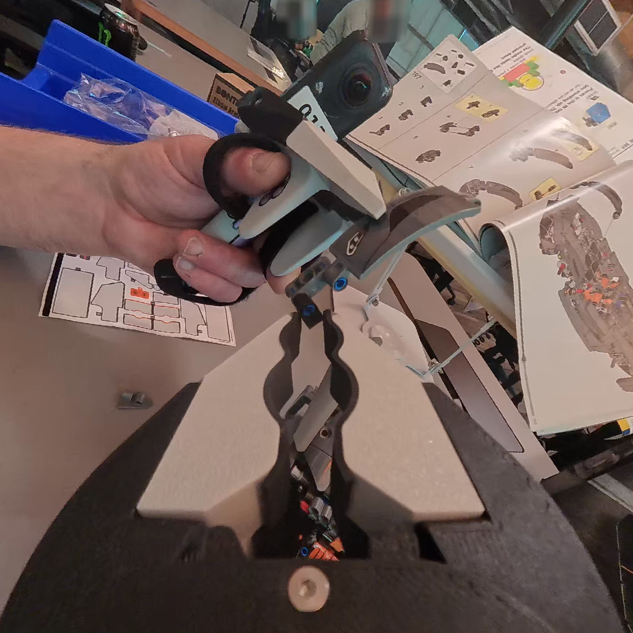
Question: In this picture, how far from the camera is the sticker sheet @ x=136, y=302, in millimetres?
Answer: Around 326 millimetres

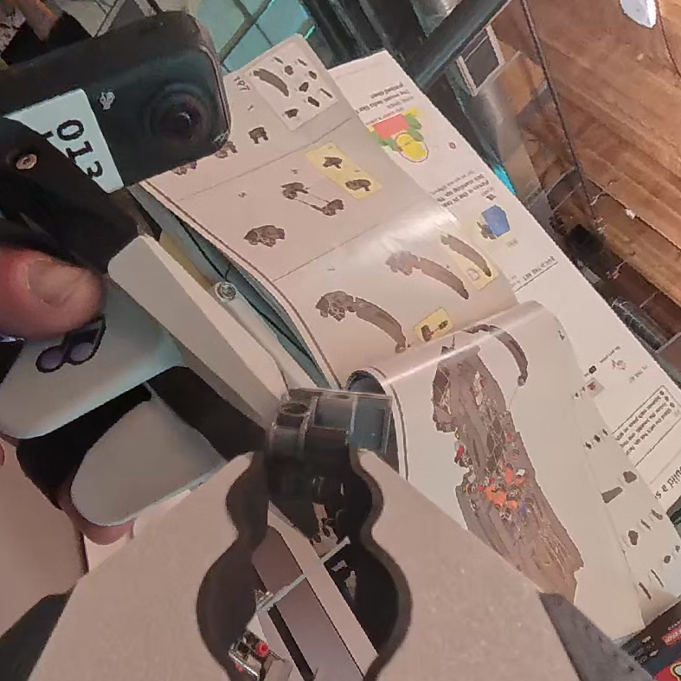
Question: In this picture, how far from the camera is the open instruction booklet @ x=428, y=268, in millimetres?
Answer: Around 525 millimetres

